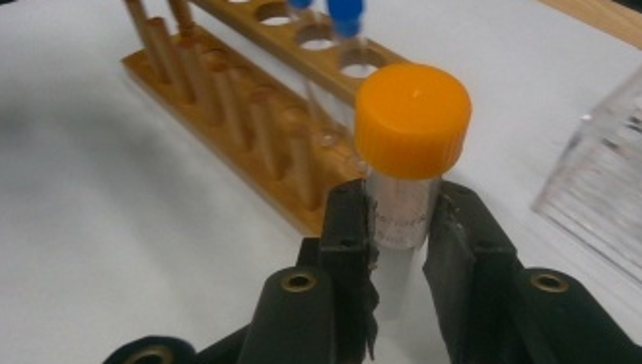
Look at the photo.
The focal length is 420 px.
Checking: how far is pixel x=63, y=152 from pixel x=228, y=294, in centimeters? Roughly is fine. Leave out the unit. 16
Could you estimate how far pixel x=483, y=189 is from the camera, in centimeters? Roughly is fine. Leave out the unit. 25
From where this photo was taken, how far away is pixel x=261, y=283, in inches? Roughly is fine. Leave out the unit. 9
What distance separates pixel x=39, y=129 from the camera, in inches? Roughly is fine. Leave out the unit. 12
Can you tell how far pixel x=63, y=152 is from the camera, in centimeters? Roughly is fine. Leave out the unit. 29
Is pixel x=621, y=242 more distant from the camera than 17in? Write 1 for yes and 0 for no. 0
